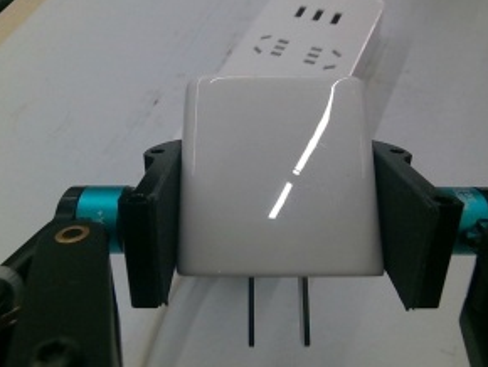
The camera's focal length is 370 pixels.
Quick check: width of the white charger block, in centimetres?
Roughly 4.7 cm
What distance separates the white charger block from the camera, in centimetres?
Roughly 8.8 cm
